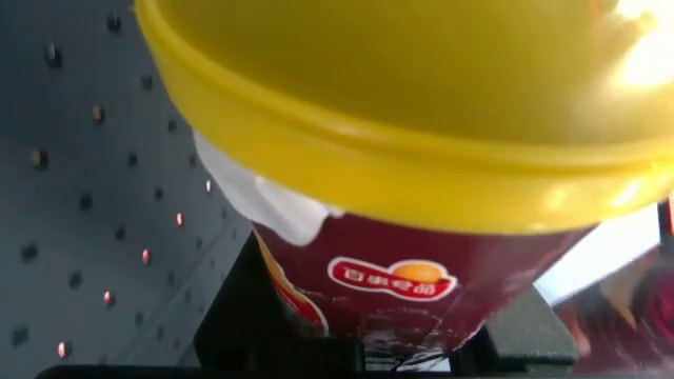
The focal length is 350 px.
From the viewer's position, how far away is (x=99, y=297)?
0.153 meters

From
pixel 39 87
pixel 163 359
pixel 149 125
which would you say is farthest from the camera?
pixel 163 359

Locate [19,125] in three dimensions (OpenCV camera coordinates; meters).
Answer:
(-0.099, -0.021, 0.107)

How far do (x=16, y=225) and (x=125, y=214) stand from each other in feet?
0.133

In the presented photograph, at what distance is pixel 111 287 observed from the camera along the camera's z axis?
15.7 cm

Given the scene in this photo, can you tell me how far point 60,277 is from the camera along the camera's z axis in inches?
5.26

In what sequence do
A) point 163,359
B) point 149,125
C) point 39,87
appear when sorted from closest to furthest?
1. point 39,87
2. point 149,125
3. point 163,359

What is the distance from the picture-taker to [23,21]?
101 mm

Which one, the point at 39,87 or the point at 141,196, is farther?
the point at 141,196

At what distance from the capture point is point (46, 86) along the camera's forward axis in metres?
0.110

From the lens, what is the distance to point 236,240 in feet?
0.809

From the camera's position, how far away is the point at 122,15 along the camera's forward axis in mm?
124

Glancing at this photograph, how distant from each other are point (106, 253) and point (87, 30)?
0.090m

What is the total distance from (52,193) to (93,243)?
1.18 inches

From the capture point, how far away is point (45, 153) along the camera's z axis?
4.54 inches

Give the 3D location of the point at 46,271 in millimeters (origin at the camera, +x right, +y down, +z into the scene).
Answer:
(-109, 29, 128)

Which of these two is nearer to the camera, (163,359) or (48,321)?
(48,321)

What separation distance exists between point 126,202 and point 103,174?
0.061 ft

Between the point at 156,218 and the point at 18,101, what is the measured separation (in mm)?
77

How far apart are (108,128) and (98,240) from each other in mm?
48

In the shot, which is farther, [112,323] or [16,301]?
[112,323]

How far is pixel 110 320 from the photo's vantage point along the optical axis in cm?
16.2

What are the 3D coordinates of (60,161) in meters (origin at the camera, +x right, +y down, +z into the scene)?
(-0.098, -0.011, 0.120)
